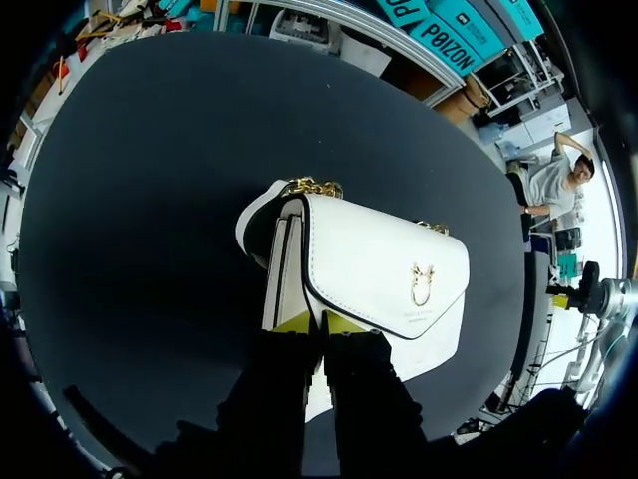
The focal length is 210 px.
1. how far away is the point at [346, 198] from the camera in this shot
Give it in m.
0.203
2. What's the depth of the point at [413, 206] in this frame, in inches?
9.5
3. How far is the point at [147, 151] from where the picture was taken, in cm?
13.3
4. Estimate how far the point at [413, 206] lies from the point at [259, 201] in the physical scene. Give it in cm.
18.2
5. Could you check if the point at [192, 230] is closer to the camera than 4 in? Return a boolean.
False
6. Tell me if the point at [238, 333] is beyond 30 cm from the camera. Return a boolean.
False
